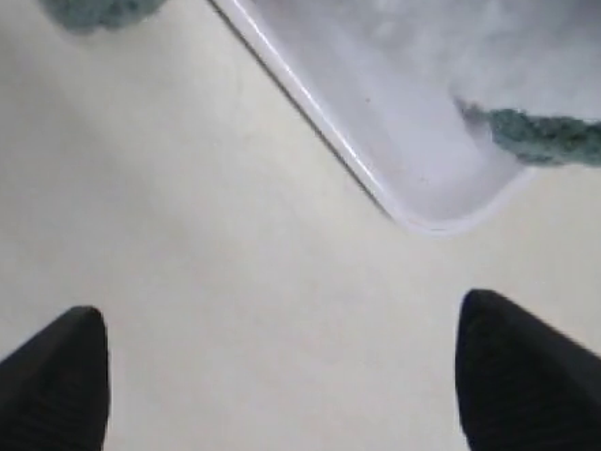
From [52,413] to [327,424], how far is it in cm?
22.4

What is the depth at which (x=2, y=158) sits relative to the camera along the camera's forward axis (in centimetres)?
18.4

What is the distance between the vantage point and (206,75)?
0.197 m

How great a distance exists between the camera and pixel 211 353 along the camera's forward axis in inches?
10.01

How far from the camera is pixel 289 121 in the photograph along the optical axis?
0.716 ft

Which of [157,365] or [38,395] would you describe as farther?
[157,365]

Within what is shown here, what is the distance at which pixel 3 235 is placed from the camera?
196 millimetres

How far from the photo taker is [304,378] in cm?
28.3

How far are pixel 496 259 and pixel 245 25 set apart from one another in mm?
167

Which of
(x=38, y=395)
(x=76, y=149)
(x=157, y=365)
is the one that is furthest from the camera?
(x=157, y=365)

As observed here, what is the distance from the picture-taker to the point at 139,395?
248 mm

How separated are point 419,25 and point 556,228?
140 millimetres

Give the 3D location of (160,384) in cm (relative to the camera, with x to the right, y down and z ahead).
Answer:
(-5.2, 5.9, 25.0)

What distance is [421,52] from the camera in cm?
22.4

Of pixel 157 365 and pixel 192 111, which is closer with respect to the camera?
pixel 192 111

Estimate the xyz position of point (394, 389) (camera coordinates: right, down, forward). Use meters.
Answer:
(0.042, 0.074, 0.313)

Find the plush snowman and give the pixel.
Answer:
(543, 14)

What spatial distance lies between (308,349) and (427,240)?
65mm
